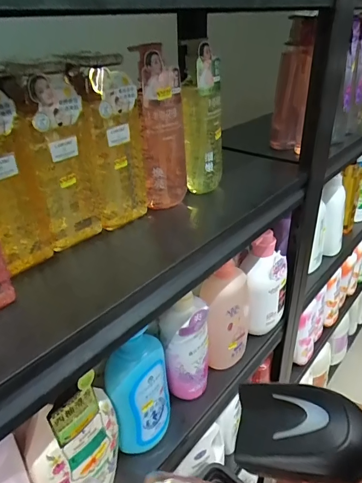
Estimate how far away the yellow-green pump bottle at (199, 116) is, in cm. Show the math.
Endpoints: (199, 39), (205, 193)
Real size ≈ 23.2 cm
Size in the image = √((205 - 199)² + (193 - 39)²) = 154 px
Focal length ≈ 380 px
Distance from the camera = focal length × real size / size in the image = 380 × 23.2 / 154 = 57.2 cm
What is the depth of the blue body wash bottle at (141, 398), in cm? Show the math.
Endpoints: (132, 336), (147, 451)
Real size ≈ 17.1 cm
Size in the image = √((147 - 132)² + (451 - 336)²) = 116 px
Distance from the camera = focal length × real size / size in the image = 380 × 17.1 / 116 = 56.0 cm
